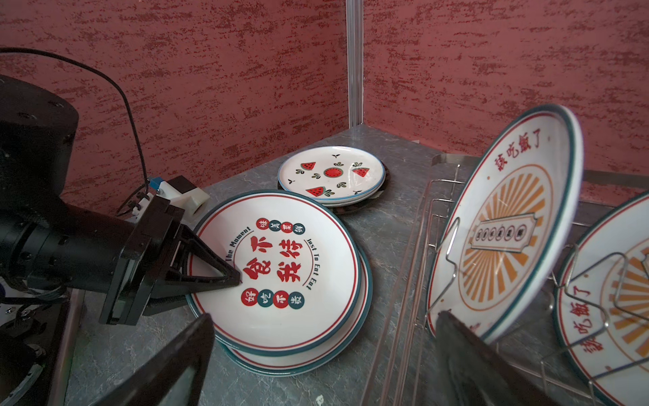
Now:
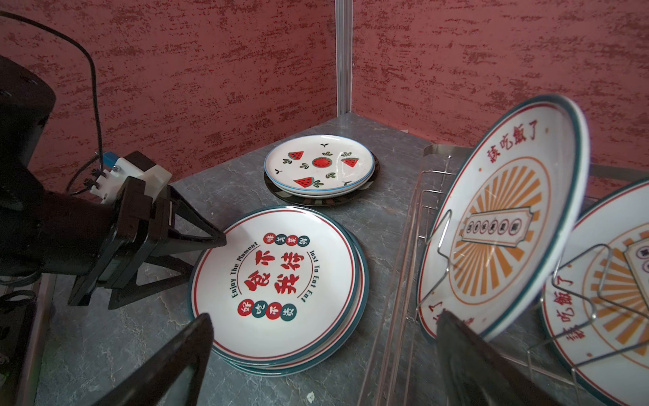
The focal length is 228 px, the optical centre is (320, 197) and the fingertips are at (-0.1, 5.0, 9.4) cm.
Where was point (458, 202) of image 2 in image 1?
[467, 210]
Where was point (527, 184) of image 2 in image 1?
[532, 191]
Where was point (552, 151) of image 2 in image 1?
[554, 158]
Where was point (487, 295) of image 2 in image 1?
[494, 301]
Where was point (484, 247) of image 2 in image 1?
[492, 254]
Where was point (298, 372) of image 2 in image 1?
[306, 372]
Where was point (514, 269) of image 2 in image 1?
[519, 274]
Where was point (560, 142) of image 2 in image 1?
[558, 150]
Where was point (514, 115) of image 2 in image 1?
[518, 125]
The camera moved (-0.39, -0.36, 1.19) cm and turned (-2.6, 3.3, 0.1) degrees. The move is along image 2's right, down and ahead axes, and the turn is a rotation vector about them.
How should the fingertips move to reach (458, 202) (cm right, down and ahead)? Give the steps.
Same point in image 1: (467, 210)
Lens distortion: small
With the camera's turn undone = (467, 210) rotated by (2.6, -3.3, -0.1) degrees = (449, 199)
Parallax in x = 449 − 458 = -9 px, too small to triangulate
Depth by eye ≈ 26.3 cm
Right of the camera = (x − centre x) × depth ÷ focal length = (458 − 320) × 26.3 ÷ 228 = 15.9 cm
Down from the camera = (y − centre y) × depth ÷ focal length = (202 − 197) × 26.3 ÷ 228 = 0.6 cm
From the fingertips = (right, down, depth) − fingertips = (15.9, 0.6, 26.3) − (-0.1, 5.0, 9.4) = (16.0, -4.4, 16.9) cm
Between the fingers? no
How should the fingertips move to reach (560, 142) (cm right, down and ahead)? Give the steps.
Same point in image 1: (558, 150)
Lens distortion: small
With the camera's turn undone = (558, 150) rotated by (2.6, -3.3, -0.1) degrees = (534, 142)
Parallax in x = 534 − 560 = -26 px
Pixels from centre = 534 − 320 = 214 px
Depth = (focal length × move right − pixels from centre × move ahead) ÷ parallax = (228 × (-0.39) − 214 × 1.19) ÷ (-26) = (-88.92 − 254.66) ÷ (-26) = -343.58 ÷ (-26) = 13.2 cm
Right of the camera ≈ 13.9 cm
Down from the camera ≈ -3.0 cm
From the fingertips = (right, down, depth) − fingertips = (13.9, -3.0, 13.2) − (-0.1, 5.0, 9.4) = (14.0, -8.0, 3.8) cm
Between the fingers? no
